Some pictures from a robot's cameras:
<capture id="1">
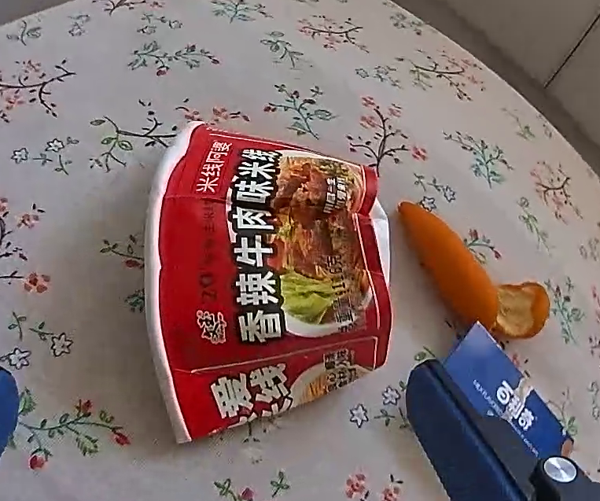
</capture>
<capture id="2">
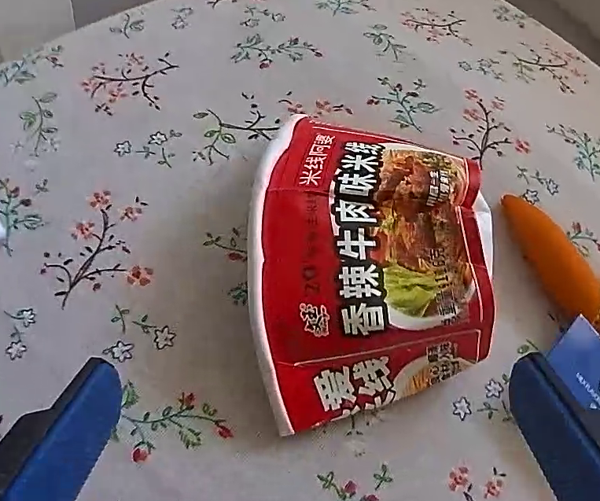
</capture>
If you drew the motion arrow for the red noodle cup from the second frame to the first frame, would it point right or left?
left
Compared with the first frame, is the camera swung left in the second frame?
yes
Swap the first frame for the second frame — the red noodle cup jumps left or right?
right
